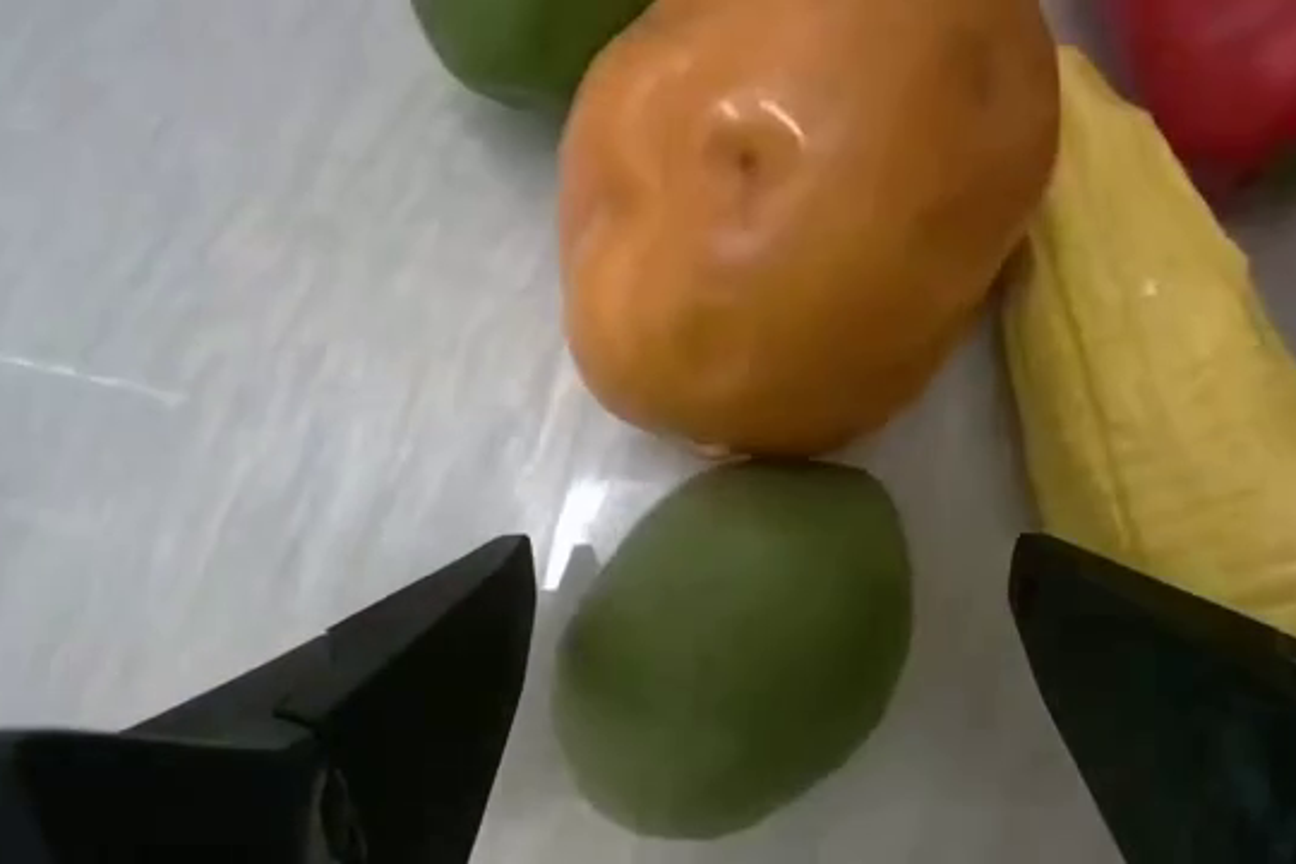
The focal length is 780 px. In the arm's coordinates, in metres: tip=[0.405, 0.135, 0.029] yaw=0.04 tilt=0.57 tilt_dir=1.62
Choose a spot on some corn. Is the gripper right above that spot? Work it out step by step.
Corn: at (1174, 433)
Where the gripper would land: (773, 574)
Gap right in the image: about 0.052 m
Gap up in the image: about 0.017 m
Image right, in the arm's axes = (cos(yaw), sin(yaw)) = (cos(0.04), sin(0.04)) = (0.999, 0.040)
Image up, in the arm's axes = (-sin(yaw), cos(yaw)) = (-0.040, 0.999)
Move = gap right * image right + gap up * image up = 0.052 * (0.999, 0.040) + 0.017 * (-0.040, 0.999) = (0.051, 0.019) m
New position = tip + move = (0.405, 0.135) + (0.051, 0.019) = (0.456, 0.154) m
Length of the move = sqrt(0.051^2 + 0.019^2) = 0.054 m
Lined up (within 0.02 m)? 0.054 >= 0.02, so no
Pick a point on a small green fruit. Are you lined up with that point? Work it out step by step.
Small green fruit: at (740, 646)
Where the gripper would land: (773, 574)
Gap right in the image: about -0.005 m
Gap up in the image: about -0.010 m
Image right, in the arm's axes = (cos(yaw), sin(yaw)) = (cos(0.04), sin(0.04)) = (0.999, 0.040)
Image up, in the arm's axes = (-sin(yaw), cos(yaw)) = (-0.040, 0.999)
Move = gap right * image right + gap up * image up = -0.005 * (0.999, 0.040) + (-0.010) * (-0.040, 0.999) = (-0.005, -0.010) m
New position = tip + move = (0.405, 0.135) + (-0.005, -0.010) = (0.400, 0.125) m
Length of the move = sqrt((-0.005)^2 + (-0.010)^2) = 0.011 m
Lined up (within 0.02 m)? 0.011 < 0.02, so yes
